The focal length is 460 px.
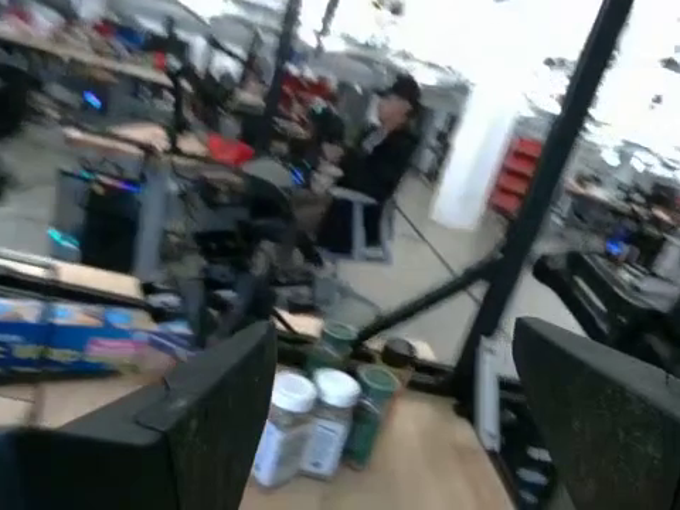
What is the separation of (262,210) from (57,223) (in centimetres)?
216.2

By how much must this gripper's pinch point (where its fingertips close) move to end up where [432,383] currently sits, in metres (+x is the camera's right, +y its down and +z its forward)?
(0.132, 0.179, 0.596)

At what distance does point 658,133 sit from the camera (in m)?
4.00

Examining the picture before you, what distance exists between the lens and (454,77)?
13.587ft

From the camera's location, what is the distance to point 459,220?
444.3cm

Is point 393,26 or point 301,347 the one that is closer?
point 301,347

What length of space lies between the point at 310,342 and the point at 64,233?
2.00 m

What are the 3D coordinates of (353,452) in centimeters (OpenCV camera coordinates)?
(1.5, 21.8, 50.3)

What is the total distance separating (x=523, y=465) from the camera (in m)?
0.60

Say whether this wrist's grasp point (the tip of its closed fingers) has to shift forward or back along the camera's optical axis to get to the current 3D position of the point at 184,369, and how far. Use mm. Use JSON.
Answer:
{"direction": "back", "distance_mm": 31}

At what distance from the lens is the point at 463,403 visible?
0.69m

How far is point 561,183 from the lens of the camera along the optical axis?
1.989ft

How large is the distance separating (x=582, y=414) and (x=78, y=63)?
3.92 meters

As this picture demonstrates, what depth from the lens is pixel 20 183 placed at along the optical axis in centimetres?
306.8

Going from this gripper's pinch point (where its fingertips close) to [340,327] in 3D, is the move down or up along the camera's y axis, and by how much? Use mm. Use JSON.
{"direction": "down", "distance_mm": 77}

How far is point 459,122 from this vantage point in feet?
13.97

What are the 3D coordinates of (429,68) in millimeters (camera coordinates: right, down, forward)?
(820, -1695, 4156)

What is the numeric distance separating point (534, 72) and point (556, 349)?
14.998ft

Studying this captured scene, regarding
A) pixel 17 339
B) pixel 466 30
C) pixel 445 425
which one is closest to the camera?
pixel 17 339

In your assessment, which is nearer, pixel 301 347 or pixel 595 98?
pixel 595 98

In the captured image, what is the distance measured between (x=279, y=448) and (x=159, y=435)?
1.340ft

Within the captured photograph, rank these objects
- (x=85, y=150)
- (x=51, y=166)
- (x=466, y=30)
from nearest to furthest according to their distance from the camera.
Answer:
(x=85, y=150) < (x=51, y=166) < (x=466, y=30)

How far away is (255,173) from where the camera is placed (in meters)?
0.51

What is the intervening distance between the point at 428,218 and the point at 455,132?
2.836 feet

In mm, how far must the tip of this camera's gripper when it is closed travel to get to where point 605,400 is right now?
48

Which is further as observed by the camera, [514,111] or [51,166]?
[514,111]

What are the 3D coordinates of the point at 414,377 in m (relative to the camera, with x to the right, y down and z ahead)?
(0.116, 0.190, 0.709)
